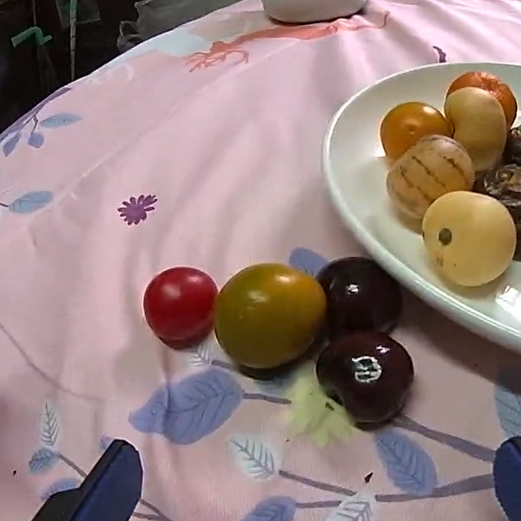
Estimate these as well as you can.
> What width must the gripper clear to close on the dark purple fruit at (365, 371)?
(A) 2.6 in (B) 1.3 in (C) 5.5 in
(B) 1.3 in
> So how far away from us is the white oval plate in this picture?
(A) 20.0 in (B) 6.8 in (C) 11.7 in
(B) 6.8 in
